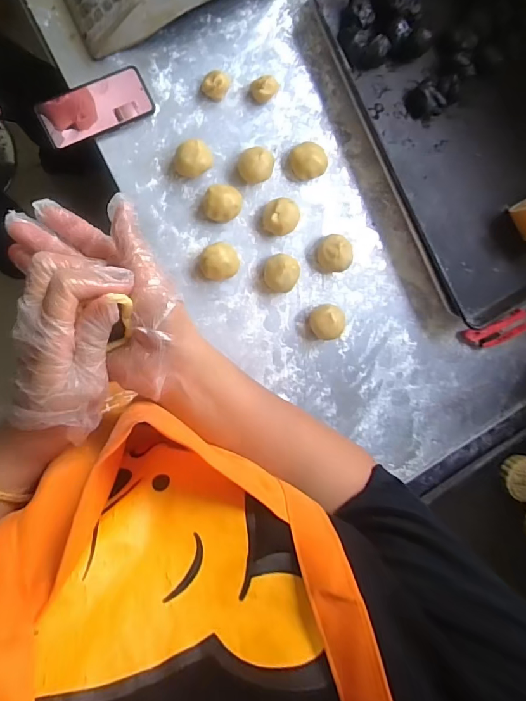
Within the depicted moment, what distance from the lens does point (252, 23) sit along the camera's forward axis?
0.611 metres

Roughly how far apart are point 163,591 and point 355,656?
0.329 ft

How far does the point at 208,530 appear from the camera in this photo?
27.6 cm

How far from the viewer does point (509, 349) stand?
822 mm

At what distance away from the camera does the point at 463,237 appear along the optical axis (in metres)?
0.735

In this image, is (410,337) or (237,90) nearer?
(237,90)

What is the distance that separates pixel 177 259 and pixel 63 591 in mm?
478

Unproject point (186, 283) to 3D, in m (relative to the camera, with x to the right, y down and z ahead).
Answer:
(-0.120, -0.108, 0.652)

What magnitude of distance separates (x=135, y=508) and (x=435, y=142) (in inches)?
27.83

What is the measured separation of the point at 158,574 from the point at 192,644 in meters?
0.036

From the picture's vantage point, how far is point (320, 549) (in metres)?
0.259

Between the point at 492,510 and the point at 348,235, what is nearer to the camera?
the point at 348,235

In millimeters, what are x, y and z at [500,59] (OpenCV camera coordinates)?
(393, -486, 684)

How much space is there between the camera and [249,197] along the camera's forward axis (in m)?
0.656

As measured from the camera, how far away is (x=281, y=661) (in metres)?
0.235

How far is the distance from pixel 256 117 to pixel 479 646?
653mm

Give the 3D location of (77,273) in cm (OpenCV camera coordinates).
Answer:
(-12.5, -5.2, 27.2)

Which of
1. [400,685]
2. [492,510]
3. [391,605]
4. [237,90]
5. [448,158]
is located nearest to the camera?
[400,685]

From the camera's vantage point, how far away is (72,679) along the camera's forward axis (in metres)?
0.224

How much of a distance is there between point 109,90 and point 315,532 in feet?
2.031

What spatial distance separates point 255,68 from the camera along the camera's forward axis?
62.5cm

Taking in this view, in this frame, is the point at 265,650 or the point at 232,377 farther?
the point at 232,377

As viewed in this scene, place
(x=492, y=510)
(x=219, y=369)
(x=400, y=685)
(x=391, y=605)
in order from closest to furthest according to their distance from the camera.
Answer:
(x=400, y=685) < (x=391, y=605) < (x=219, y=369) < (x=492, y=510)
